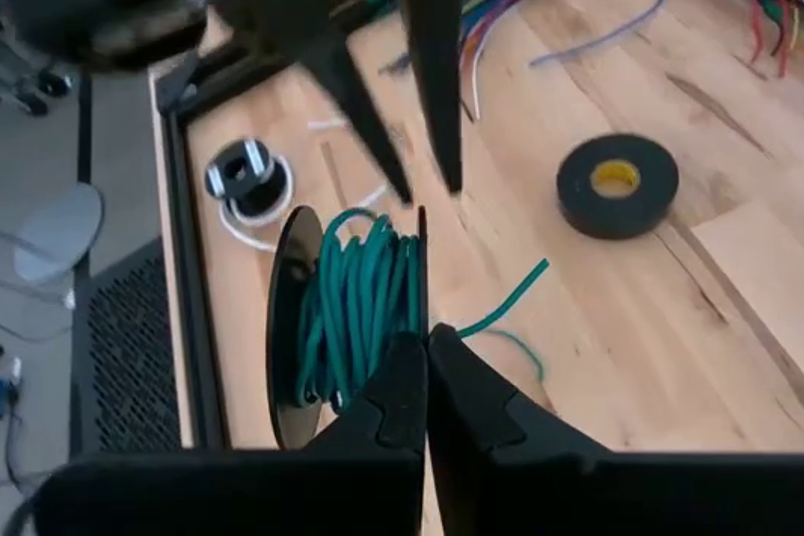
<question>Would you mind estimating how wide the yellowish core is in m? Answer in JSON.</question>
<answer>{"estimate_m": 0.030}</answer>
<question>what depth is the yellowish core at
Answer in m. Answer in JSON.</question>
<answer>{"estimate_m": 0.335}</answer>
